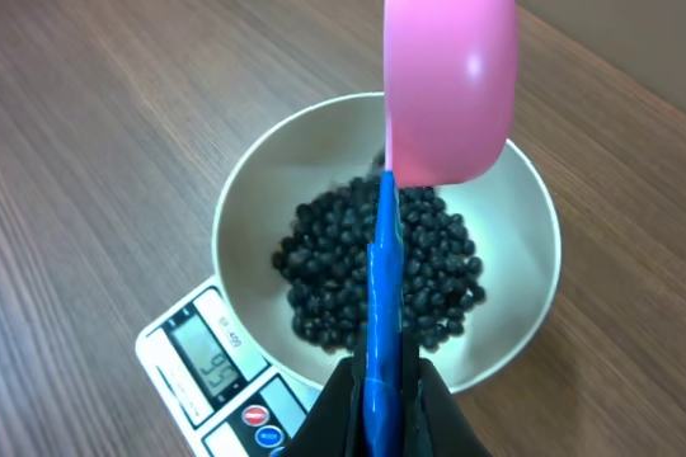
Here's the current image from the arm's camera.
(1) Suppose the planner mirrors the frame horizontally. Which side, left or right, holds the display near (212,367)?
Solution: Right.
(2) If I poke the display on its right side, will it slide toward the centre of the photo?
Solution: No.
